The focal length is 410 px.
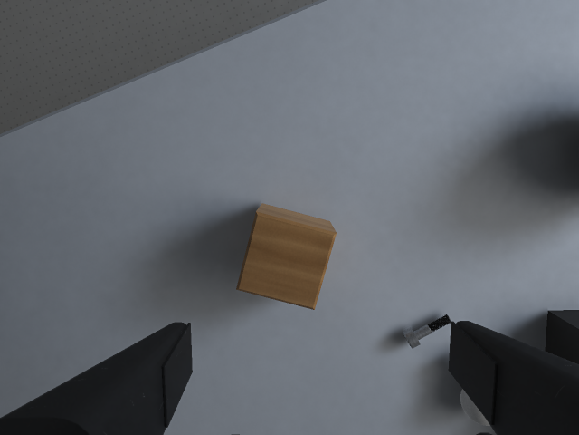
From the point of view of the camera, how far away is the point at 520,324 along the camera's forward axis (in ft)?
0.70

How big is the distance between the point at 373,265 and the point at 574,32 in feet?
0.48

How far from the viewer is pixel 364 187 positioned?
20.5cm

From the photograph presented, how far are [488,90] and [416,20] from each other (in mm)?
49

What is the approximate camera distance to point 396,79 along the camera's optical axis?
198mm

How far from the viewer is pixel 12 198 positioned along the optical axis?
208 mm

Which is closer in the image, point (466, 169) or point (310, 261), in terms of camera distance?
point (310, 261)

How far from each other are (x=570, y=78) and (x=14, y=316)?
1.014ft

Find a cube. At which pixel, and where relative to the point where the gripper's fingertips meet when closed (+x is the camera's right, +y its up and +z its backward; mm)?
(287,256), offset (-10, 21, -56)

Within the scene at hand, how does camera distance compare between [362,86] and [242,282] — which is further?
[362,86]

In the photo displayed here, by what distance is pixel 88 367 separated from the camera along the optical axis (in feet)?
0.73

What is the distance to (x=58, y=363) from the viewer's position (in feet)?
0.72

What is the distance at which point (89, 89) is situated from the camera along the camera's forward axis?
86.5 centimetres

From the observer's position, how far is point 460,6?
0.632 ft

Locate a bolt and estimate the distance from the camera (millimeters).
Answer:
[424,331], 209 millimeters

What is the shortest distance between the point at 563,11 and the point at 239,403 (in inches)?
10.08

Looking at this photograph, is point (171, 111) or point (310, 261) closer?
point (310, 261)

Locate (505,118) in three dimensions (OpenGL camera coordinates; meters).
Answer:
(0.106, 0.049, -0.200)

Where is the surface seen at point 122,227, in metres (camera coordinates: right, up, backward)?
(-0.086, -0.005, -0.210)
